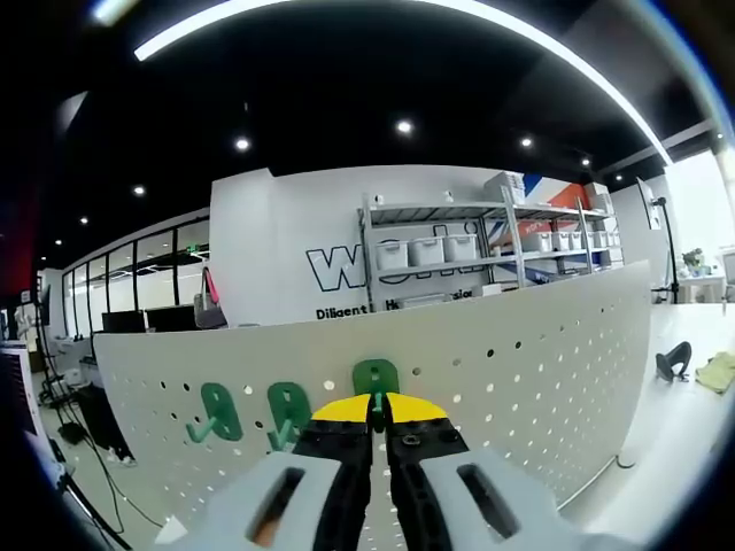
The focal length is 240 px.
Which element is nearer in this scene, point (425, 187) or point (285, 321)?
point (285, 321)

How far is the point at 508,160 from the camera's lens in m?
2.911

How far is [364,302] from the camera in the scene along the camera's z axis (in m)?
2.577

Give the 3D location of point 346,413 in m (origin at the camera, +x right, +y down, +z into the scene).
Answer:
(-0.011, 0.052, 0.085)

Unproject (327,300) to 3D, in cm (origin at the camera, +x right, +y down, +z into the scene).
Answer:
(-48.3, 19.8, 252.1)

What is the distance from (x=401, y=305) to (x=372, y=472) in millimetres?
2401

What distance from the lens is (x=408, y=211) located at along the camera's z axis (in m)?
2.225

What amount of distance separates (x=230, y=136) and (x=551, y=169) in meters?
4.834

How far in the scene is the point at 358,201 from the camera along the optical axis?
2.607 meters

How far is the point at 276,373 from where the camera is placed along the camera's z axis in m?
0.126

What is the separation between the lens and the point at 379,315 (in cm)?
13.4

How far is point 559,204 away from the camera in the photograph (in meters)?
3.016

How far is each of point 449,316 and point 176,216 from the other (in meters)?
4.135

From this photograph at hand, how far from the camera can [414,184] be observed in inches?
106.79

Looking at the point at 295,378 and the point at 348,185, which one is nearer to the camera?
the point at 295,378

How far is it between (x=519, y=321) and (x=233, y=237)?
8.712 feet

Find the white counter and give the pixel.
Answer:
(689, 390)

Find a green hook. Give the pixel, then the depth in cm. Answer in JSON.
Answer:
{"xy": [376, 380], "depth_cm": 12.7}

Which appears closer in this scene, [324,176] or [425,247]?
[425,247]
